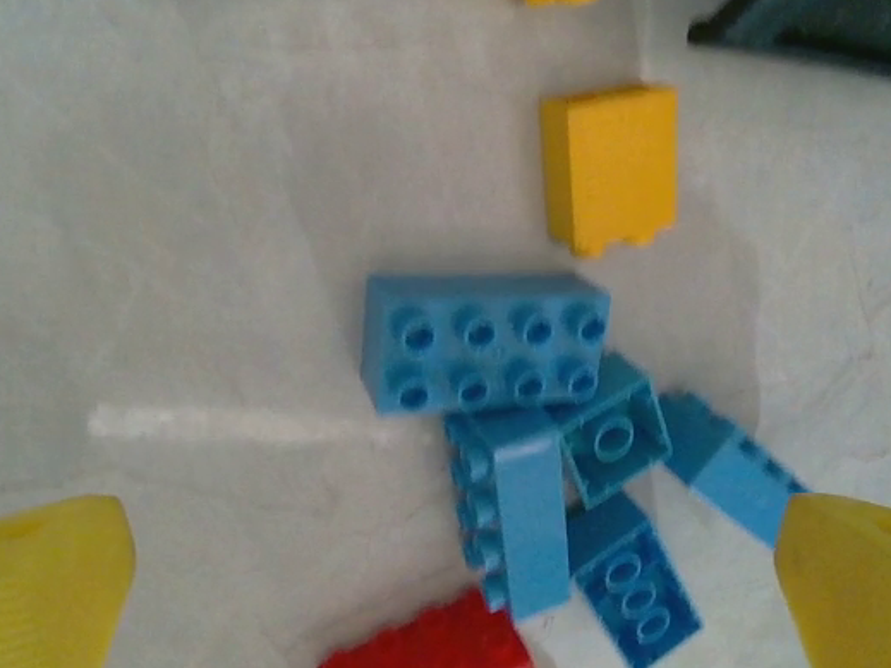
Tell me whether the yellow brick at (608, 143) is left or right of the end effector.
Right

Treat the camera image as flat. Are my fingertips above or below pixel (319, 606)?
Above

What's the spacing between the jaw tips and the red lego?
5.5 in

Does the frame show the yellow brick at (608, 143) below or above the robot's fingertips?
Above

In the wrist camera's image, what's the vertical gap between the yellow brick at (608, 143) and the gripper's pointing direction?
Up by 1.1 in

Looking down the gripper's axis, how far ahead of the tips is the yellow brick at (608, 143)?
4.0 in

